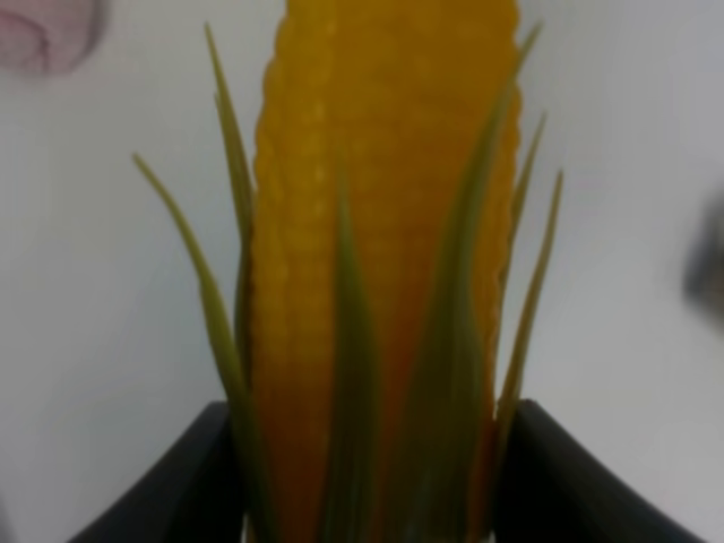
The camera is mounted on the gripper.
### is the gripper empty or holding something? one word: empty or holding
holding

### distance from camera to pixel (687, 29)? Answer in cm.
40.5

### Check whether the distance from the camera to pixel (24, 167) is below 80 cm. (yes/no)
Yes

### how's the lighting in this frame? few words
dim, low light

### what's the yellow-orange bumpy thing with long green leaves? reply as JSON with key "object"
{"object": "corn"}

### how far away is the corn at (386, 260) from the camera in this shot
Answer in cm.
8.3

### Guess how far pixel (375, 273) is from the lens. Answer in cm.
8.3

